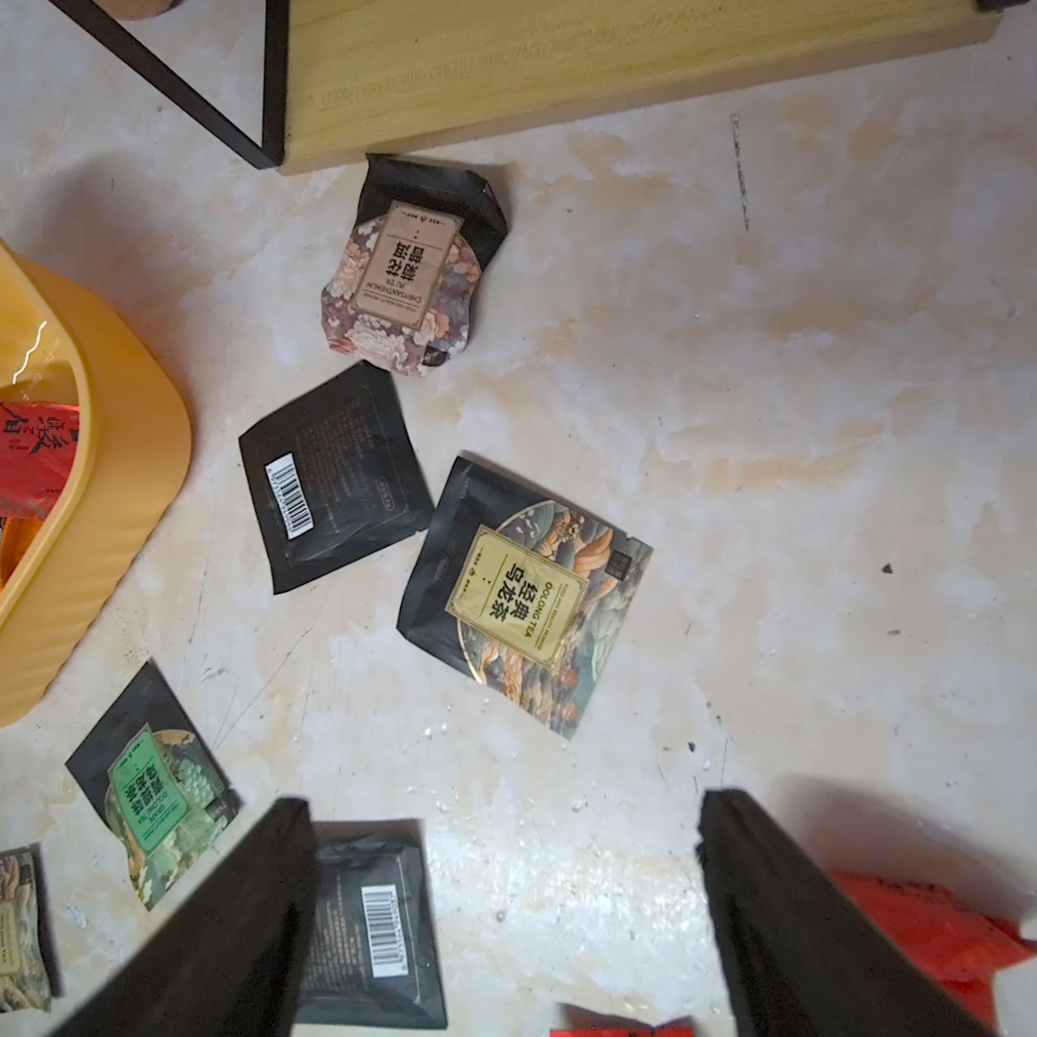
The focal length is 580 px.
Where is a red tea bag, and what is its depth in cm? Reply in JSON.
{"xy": [17, 437], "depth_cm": 29.8}
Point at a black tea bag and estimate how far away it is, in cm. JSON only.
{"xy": [334, 477], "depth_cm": 27.2}
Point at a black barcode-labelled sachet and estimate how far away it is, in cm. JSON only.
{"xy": [380, 905], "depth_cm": 25.9}
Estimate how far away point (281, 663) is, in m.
0.284
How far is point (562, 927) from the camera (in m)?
0.235
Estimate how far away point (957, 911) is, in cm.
17.7
